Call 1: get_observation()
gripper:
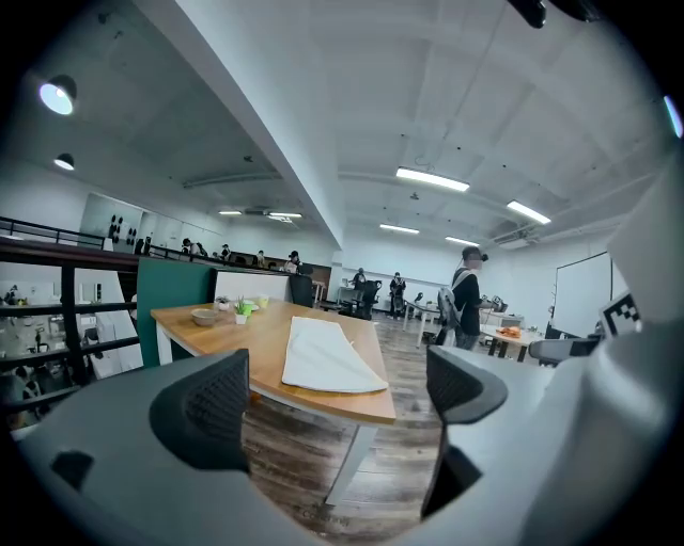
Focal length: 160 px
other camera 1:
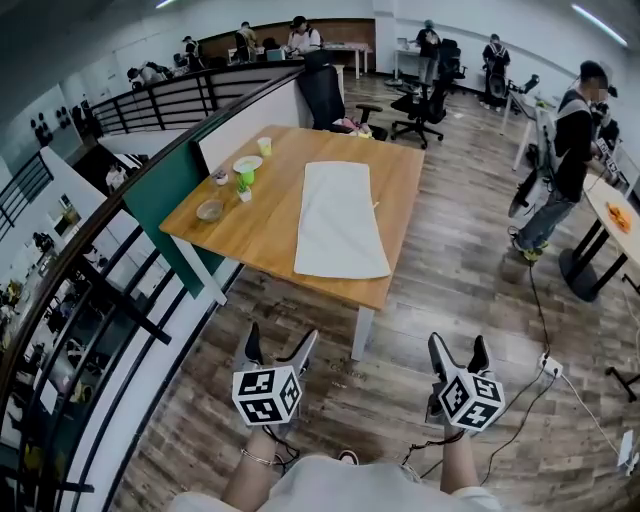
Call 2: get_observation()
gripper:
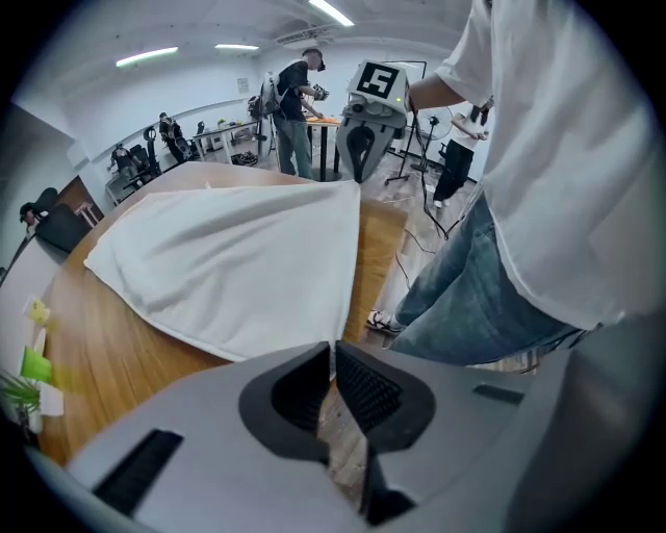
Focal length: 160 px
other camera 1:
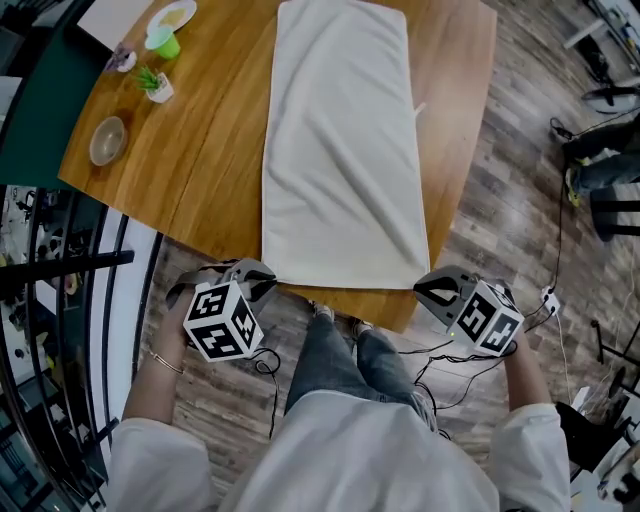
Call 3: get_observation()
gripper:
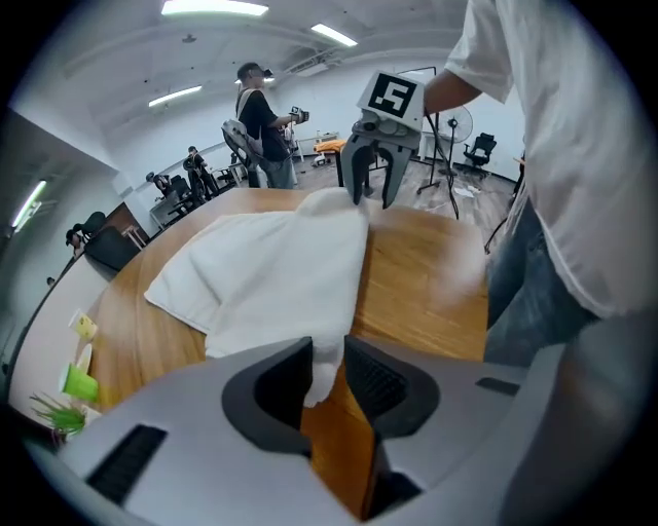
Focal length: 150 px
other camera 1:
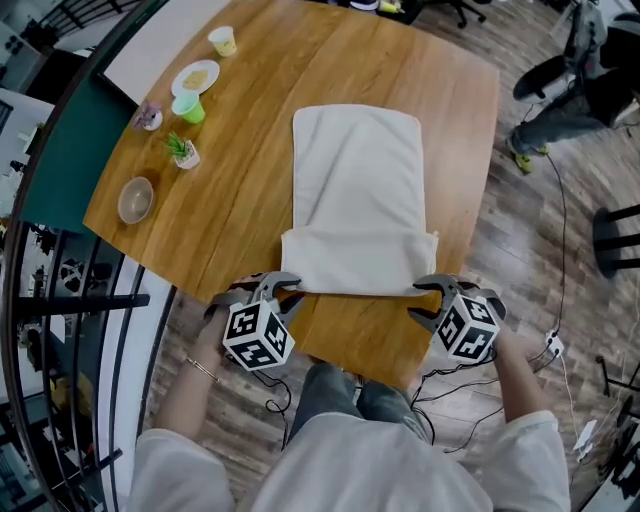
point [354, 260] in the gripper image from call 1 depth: 18.3 ft
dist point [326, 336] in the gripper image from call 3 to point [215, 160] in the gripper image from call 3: 18.6 ft
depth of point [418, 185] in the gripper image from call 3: 6.8 ft
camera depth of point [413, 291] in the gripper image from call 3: 0.5 ft
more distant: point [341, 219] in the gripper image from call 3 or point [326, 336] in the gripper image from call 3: Point [341, 219] in the gripper image from call 3
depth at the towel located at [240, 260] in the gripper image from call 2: 0.6 ft
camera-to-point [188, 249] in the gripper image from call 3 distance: 1.0 ft
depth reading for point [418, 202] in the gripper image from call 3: 5.6 ft
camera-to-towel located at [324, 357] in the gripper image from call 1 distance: 1.8 ft
